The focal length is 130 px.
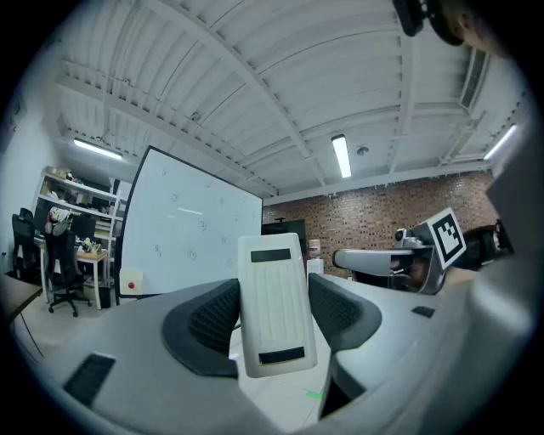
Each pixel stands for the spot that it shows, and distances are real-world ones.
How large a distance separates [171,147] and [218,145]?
36.89 inches

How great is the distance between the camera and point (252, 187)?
3.58 metres

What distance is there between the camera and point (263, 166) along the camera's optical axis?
8.955 ft

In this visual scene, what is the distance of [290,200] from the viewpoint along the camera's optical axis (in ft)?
12.00

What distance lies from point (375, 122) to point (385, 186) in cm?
155.8

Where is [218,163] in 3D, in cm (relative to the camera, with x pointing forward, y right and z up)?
(237.9, -109.9, 107.5)

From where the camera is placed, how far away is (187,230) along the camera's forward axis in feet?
2.47

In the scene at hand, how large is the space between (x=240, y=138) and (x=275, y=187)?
195.2cm

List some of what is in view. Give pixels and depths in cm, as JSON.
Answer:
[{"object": "eraser", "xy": [273, 305], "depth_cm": 7.6}, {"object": "whiteboard", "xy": [184, 238], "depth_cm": 72.5}]

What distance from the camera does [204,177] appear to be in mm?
897

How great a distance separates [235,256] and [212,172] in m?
2.52

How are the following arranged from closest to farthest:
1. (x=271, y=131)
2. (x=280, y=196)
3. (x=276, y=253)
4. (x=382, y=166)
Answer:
1. (x=276, y=253)
2. (x=271, y=131)
3. (x=382, y=166)
4. (x=280, y=196)

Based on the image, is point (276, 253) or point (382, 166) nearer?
point (276, 253)

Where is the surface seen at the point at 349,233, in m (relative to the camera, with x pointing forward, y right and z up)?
(2.613, 1.713, -0.377)

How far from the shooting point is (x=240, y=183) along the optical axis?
10.690 feet

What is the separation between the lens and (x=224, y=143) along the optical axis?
2.02 meters

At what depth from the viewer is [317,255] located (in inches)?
103.88

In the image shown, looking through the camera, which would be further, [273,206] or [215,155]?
[273,206]
